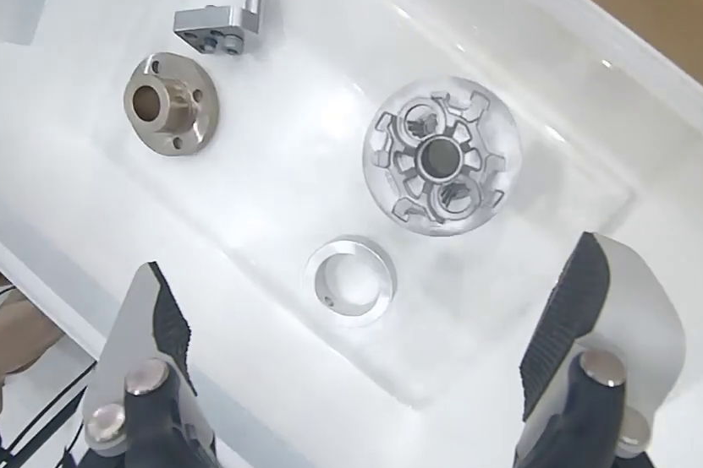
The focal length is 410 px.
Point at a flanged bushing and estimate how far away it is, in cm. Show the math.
Location: (172, 105)
Edges: (144, 61), (201, 148)
Size in the image = √((201 − 144)² + (148 − 61)²) = 104 px
True size ≈ 5.5 cm
Distance = focal length × true size ÷ size in the image = 410 × 5.5 ÷ 104 = 21.7 cm
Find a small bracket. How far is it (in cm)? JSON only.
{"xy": [227, 16], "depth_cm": 19.2}
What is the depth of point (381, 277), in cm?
22.8
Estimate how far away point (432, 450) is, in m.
0.246
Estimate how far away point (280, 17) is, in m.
0.212
